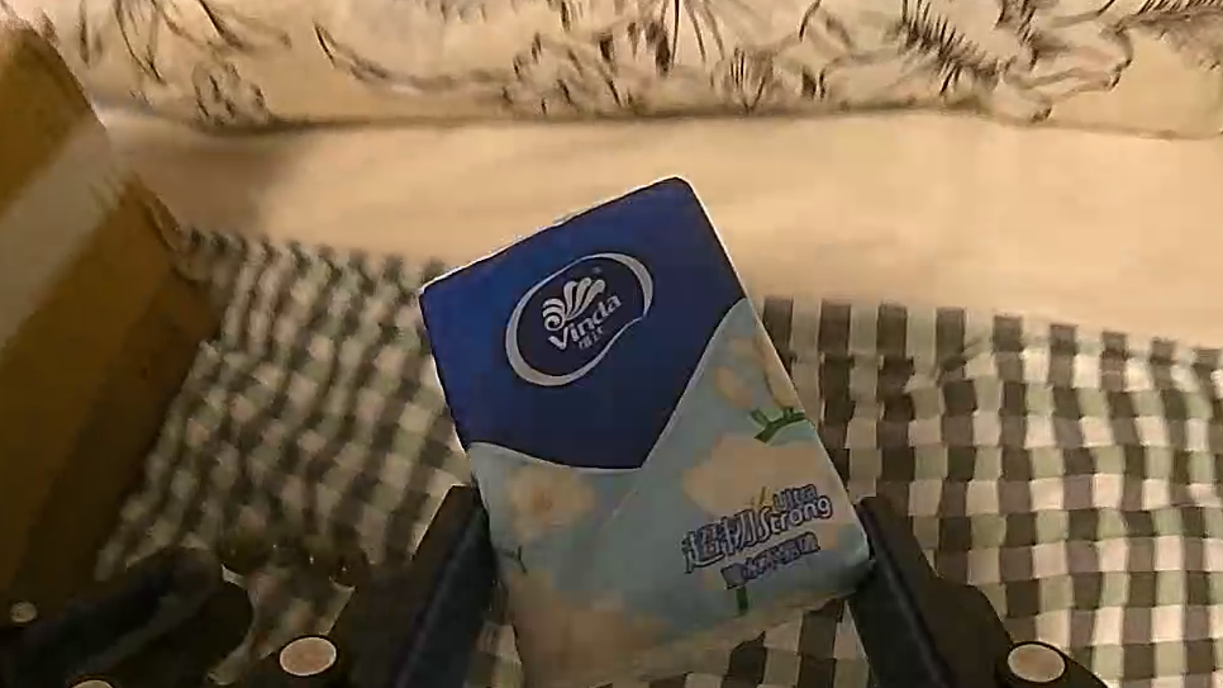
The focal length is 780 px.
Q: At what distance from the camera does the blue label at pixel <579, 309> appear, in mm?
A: 123 millimeters
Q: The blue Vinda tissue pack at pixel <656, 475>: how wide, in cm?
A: 4.8 centimeters
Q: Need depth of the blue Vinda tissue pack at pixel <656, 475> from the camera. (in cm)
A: 10.8 centimeters
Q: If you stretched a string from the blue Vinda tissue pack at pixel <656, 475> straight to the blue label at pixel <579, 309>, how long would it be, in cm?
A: 3.0 centimeters
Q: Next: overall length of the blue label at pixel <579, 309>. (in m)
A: 0.026 meters
